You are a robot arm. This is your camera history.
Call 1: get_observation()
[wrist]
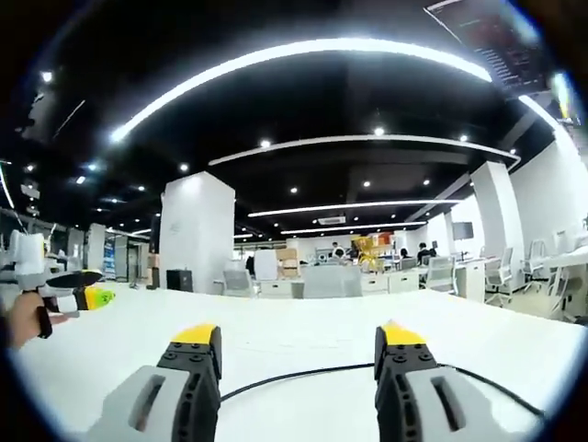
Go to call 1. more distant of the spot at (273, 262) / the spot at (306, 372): spot at (273, 262)
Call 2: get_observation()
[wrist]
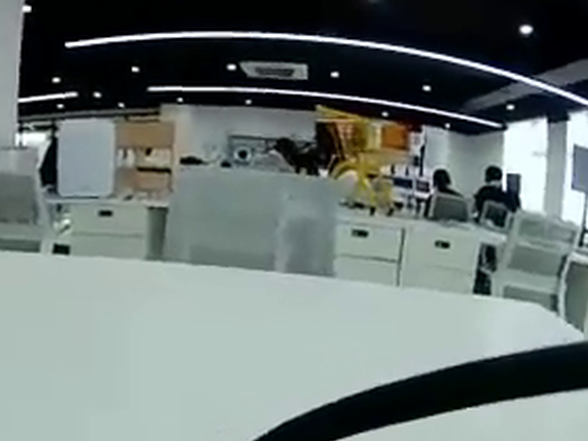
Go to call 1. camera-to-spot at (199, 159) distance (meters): 3.12
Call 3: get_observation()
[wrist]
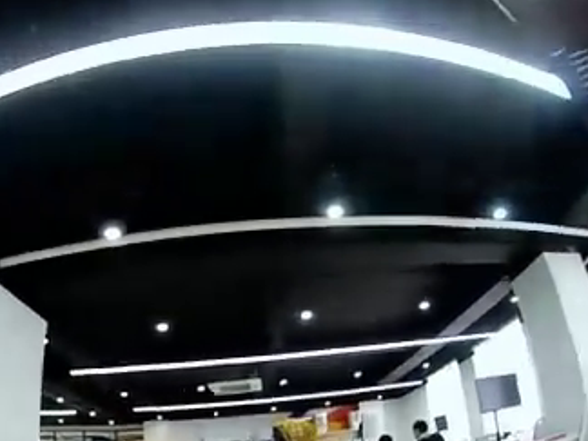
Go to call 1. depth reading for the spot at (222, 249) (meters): 3.25
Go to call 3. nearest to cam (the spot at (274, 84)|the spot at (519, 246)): spot at (274, 84)
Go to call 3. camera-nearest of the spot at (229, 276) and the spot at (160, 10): spot at (160, 10)
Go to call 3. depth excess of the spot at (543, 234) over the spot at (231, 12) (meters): 1.97
